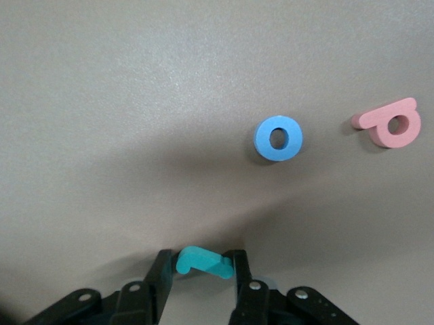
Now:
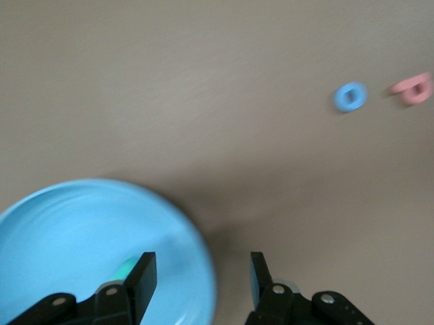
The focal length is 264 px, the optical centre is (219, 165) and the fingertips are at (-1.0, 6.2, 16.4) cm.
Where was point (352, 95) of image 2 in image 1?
[281, 137]
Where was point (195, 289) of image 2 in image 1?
out of view
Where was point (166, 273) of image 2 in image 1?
out of view
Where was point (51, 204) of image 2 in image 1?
out of view
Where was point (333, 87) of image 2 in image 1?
[251, 122]
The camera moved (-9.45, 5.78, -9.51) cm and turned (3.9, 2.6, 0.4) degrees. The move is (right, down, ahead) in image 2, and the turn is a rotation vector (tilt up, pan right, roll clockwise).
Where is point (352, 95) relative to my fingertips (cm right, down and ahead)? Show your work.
Match in image 1: (281, 137)
Lens distortion: small
Without the rotation = (281, 137) rotated by (-3.9, -2.6, -0.4) degrees = (268, 155)
Parallax in x = 268 - 352 = -84 px
Pixels from centre = 268 - 219 = 49 px
Depth = (focal length · move right - pixels from centre · move ahead) / parallax = (264 · (-9.45) - 49 · (-9.51)) / (-84) = (-2494.8 - (-465.99)) / (-84) = -2028.81 / (-84) = 24.2 cm
Right of the camera ≈ 12.4 cm
Down from the camera ≈ -6.5 cm
From the fingertips = (right, down, depth) - fingertips = (12.4, -6.5, 24.2) - (-1.0, 6.2, 16.4) = (13.4, -12.7, 7.8) cm
Between the fingers? no
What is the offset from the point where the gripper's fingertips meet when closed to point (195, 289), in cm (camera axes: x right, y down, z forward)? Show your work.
Match in image 1: out of view, so can't triangulate
Estimated depth ≈ 23.0 cm
Right of the camera = (x - centre x) · depth / focal length = (195 - 219) · 23.0 / 264 = -2.1 cm
Down from the camera = (y - centre y) · depth / focal length = (289 - 165) · 23.0 / 264 = 10.8 cm
From the fingertips = (right, down, depth) - fingertips = (-2.1, 10.8, 23.0) - (-1.0, 6.2, 16.4) = (-1.1, 4.6, 6.6) cm
Between the fingers? no
